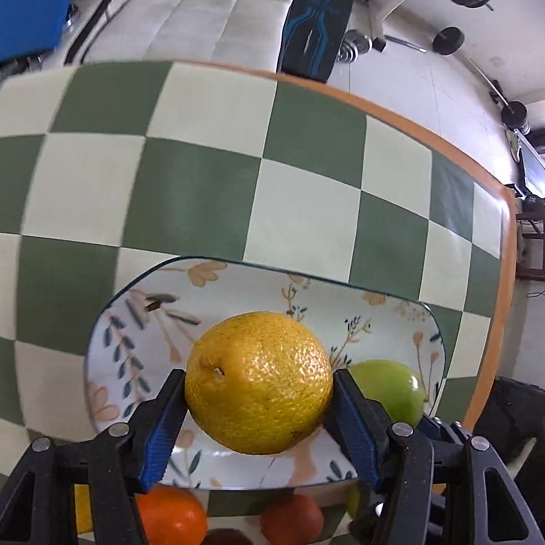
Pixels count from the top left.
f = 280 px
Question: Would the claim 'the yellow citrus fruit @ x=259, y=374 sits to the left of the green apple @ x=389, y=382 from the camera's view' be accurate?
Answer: yes

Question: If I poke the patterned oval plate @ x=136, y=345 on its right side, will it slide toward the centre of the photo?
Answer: no

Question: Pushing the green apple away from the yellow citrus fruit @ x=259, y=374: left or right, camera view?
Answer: right

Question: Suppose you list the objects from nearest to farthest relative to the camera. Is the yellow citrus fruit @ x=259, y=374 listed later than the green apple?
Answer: no

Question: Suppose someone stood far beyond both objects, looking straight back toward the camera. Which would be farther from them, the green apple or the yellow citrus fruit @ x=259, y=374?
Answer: the yellow citrus fruit

